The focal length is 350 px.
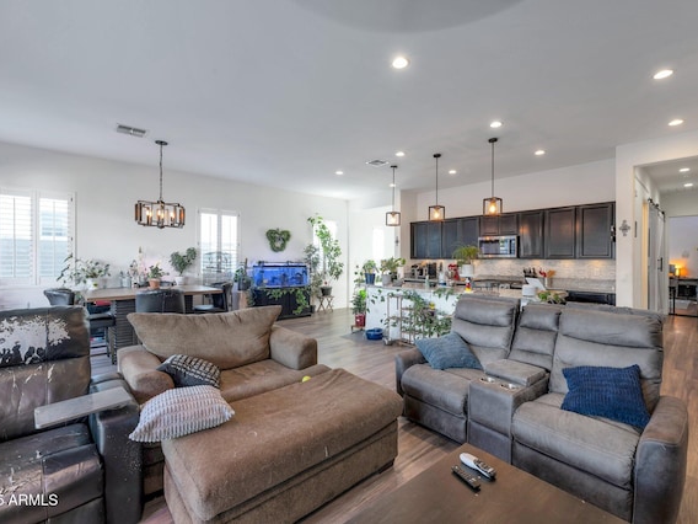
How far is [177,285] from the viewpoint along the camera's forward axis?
621cm

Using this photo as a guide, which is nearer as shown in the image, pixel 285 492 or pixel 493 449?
pixel 285 492

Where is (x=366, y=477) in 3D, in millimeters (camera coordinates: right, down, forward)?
(117, 1364, 2198)

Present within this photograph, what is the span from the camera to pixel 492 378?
2.54 m

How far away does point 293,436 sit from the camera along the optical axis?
1823 mm

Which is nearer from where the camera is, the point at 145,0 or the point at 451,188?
the point at 145,0

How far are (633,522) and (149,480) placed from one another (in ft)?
8.42

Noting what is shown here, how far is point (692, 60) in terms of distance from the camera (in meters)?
2.76

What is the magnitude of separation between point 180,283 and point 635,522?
6757 millimetres

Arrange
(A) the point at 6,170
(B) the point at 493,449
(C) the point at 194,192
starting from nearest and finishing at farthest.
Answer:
1. (B) the point at 493,449
2. (A) the point at 6,170
3. (C) the point at 194,192

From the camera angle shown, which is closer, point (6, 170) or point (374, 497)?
point (374, 497)

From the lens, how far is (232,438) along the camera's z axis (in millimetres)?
1777

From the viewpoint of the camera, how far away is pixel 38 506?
5.04ft

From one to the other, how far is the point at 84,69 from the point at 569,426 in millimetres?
4559

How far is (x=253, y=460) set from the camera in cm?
164

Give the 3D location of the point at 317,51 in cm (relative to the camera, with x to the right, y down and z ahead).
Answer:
(-24, -167, 278)

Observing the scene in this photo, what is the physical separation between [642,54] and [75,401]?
4490 mm

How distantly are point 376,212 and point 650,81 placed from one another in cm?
701

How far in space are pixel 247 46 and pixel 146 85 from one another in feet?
4.25

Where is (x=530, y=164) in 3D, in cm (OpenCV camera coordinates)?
(321, -173, 603)

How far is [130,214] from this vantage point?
6.41 meters

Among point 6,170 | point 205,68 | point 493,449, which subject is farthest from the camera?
point 6,170

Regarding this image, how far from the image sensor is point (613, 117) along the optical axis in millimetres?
3898
